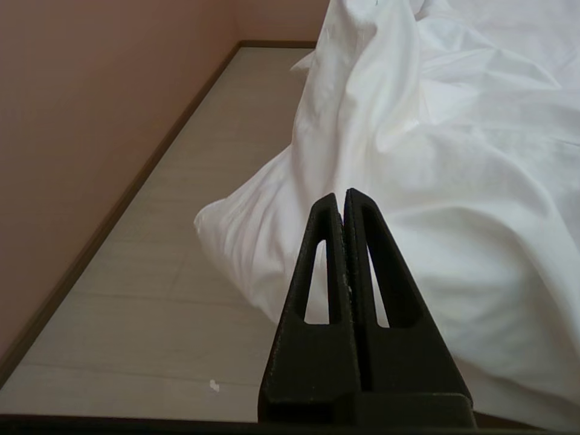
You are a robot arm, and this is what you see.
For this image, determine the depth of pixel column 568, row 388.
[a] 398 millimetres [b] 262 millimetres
b
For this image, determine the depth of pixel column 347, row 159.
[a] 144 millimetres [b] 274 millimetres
b
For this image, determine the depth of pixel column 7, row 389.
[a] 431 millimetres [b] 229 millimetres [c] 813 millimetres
c
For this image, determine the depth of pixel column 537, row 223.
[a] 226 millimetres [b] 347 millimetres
a
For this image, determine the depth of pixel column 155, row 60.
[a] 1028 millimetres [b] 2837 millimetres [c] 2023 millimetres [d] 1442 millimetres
d
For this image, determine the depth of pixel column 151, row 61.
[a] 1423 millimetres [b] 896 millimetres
a
